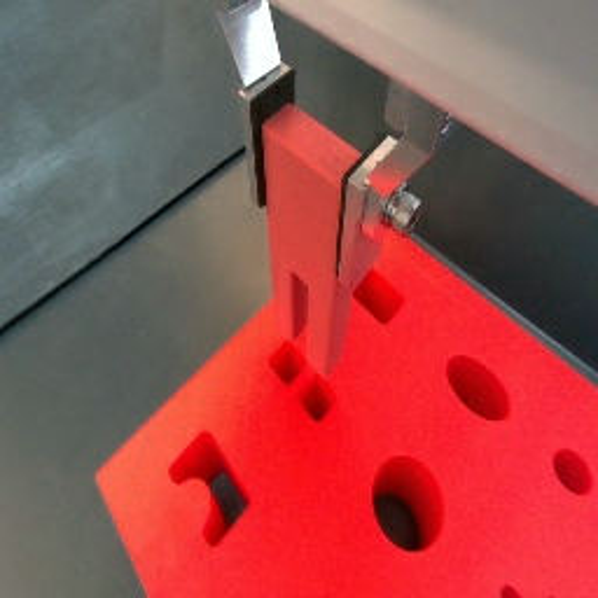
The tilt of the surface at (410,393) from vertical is 89 deg.
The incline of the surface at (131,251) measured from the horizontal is 0 deg.
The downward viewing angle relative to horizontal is 53 deg.
